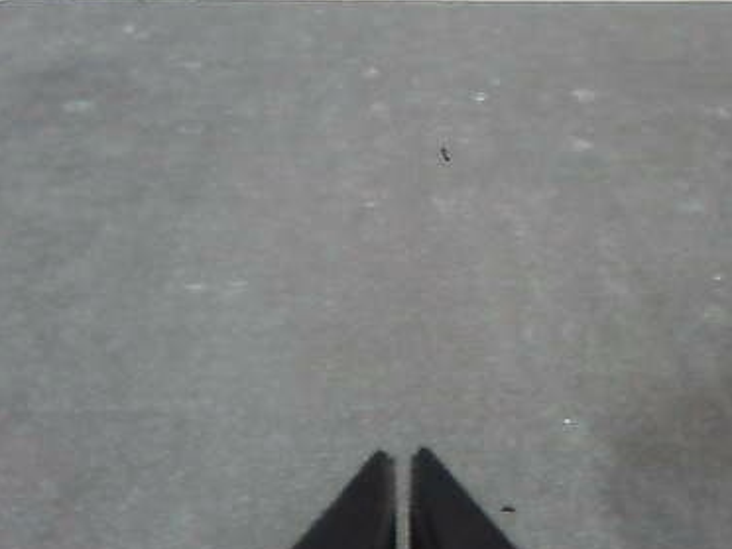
Can you tell how far pixel (256,132) is from the camera?
A. 249 centimetres
B. 84 centimetres
C. 49 centimetres
D. 145 centimetres
C.
Can you tell how far pixel (278,264) is from the camera?
A. 38 centimetres
B. 65 centimetres
A.
What's the straight distance from pixel (510,323) over to pixel (343,392)?
A. 3 centimetres
B. 12 centimetres
C. 5 centimetres
D. 8 centimetres
D.
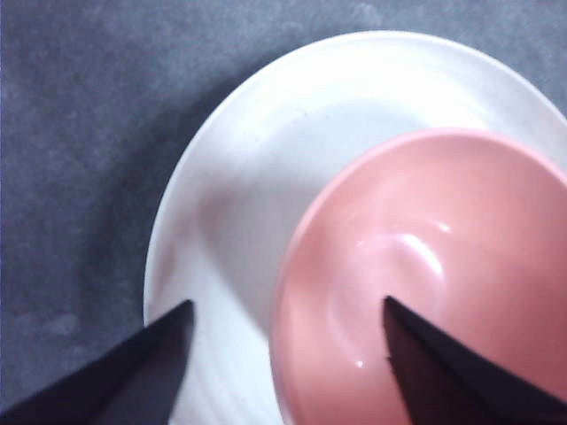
Can you tell how far pixel (400,326) is from the camera?
A. 28 centimetres
B. 6 centimetres
C. 17 centimetres
D. 10 centimetres
D.
Can you tell how far pixel (193,390) is from the camera?
A. 4 centimetres
B. 2 centimetres
C. 8 centimetres
D. 14 centimetres
D.
What's the straight distance from pixel (478,67) over to pixel (493,329)?
A. 47 centimetres
B. 11 centimetres
C. 23 centimetres
B.
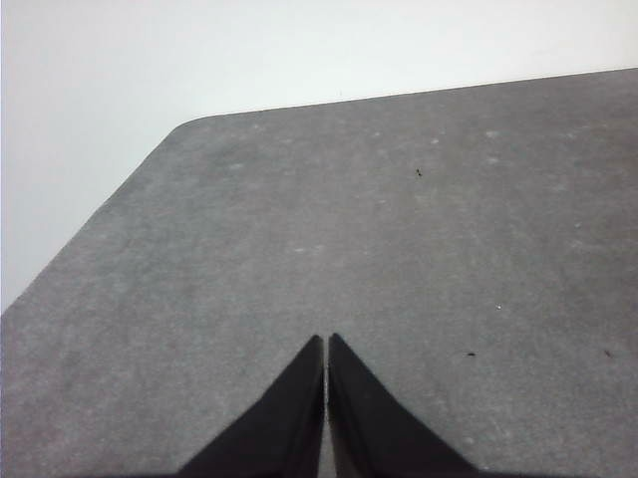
Can you tell how far pixel (194,150) is from the camera?
A. 60 centimetres
B. 279 centimetres
C. 167 centimetres
D. 100 centimetres
A.
Can you tell how far pixel (332,285) is from the camera?
A. 33 centimetres
B. 50 centimetres
C. 21 centimetres
A.
What's the straight distance from pixel (240,41) over to pixel (469,134)?
A. 50 centimetres
B. 35 centimetres
B.
